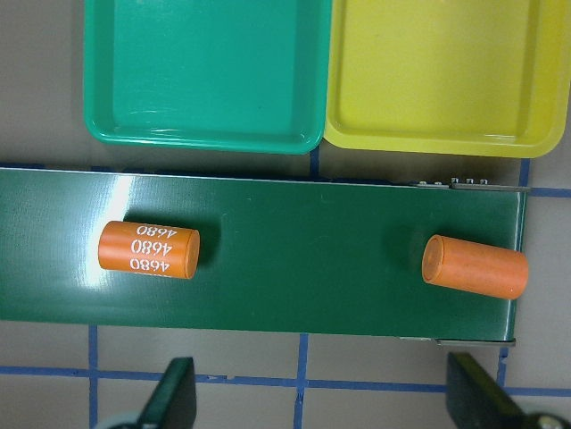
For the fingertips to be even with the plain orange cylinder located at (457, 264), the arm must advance 22.2 cm.
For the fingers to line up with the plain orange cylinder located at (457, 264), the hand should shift 14.4 cm to the right.
